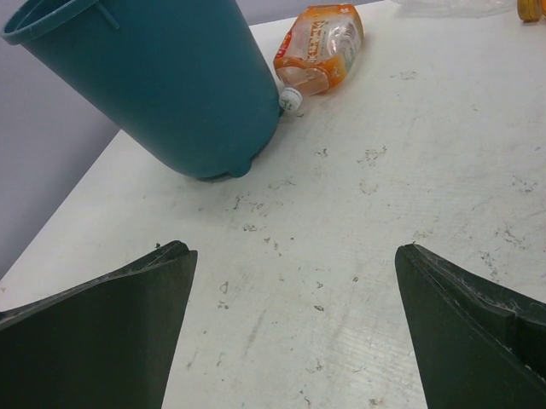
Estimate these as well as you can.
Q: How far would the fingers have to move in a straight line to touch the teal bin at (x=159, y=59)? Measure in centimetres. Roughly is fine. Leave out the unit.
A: 31
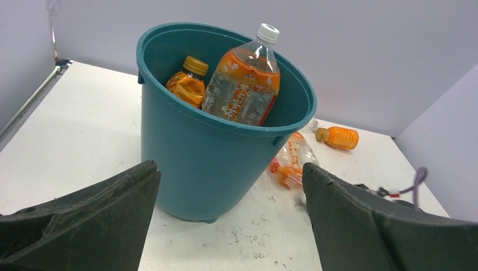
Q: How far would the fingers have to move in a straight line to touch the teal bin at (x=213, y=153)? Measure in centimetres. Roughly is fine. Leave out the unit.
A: 13
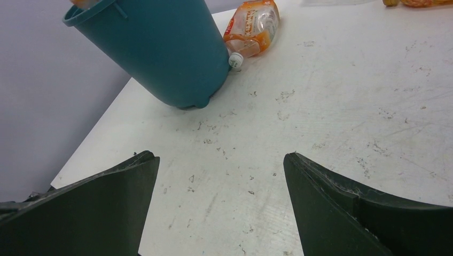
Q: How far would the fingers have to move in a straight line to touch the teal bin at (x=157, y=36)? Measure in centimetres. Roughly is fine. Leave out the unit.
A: 30
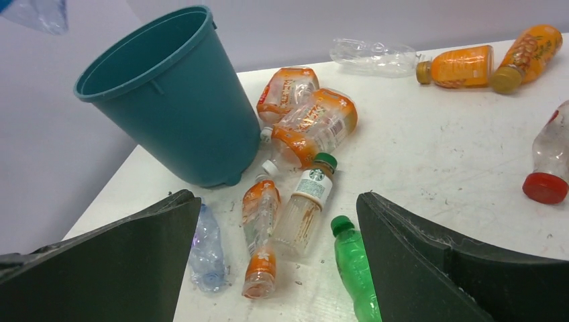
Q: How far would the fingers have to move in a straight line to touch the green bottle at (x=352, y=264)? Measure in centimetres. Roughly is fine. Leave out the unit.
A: 24
